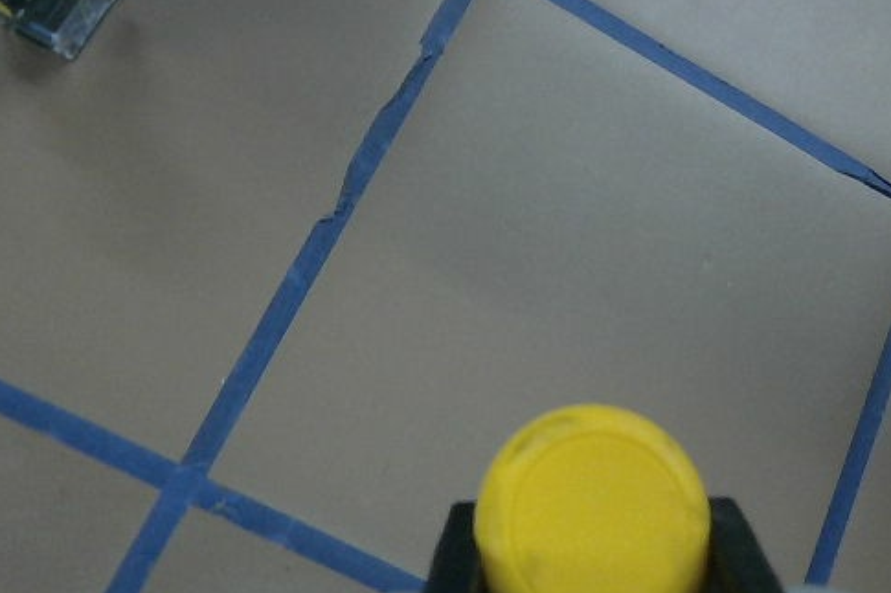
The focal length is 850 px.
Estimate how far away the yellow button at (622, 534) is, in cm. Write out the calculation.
True size ≈ 3.9 cm
Edges: (474, 534), (708, 534)
Apparent size = 708 − 474 = 234 px
Distance from the camera = focal length × true size ÷ apparent size = 850 × 3.9 ÷ 234 = 14.2 cm
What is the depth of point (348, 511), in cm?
31.1
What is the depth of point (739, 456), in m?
0.358
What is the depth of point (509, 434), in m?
0.333
